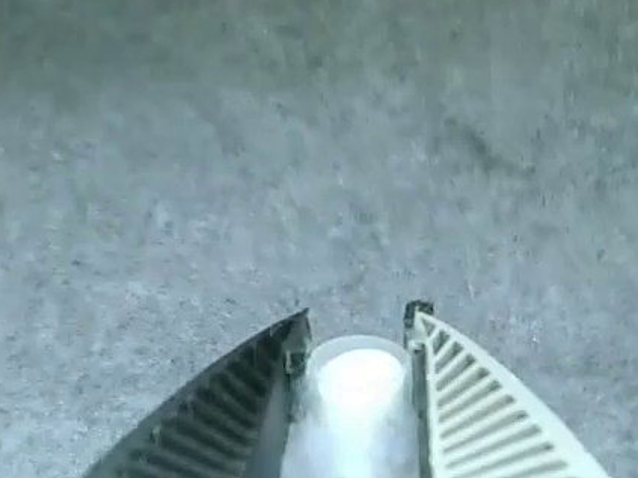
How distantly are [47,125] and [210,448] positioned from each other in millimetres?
220

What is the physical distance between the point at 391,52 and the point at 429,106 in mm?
25

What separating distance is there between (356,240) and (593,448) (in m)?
0.11

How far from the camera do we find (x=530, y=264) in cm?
23.7

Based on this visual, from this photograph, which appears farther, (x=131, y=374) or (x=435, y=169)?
(x=131, y=374)

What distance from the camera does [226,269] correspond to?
0.26 metres

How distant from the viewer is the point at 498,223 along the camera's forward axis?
24.0cm

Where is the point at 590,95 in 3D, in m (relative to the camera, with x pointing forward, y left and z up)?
(0.232, -0.094, 0.049)

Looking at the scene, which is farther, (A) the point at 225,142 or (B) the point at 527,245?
(A) the point at 225,142

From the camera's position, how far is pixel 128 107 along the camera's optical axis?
272mm

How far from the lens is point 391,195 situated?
0.816ft

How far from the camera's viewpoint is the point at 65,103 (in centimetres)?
27.9

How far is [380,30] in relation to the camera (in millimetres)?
249

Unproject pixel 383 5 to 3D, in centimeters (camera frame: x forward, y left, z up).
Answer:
(24.8, -2.4, 8.6)

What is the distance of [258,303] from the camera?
26.0 centimetres

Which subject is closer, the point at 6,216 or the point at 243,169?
the point at 243,169

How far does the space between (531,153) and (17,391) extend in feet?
0.73

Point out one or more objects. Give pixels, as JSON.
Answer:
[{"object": "whitish translucent cylindrical cap", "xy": [355, 477]}]
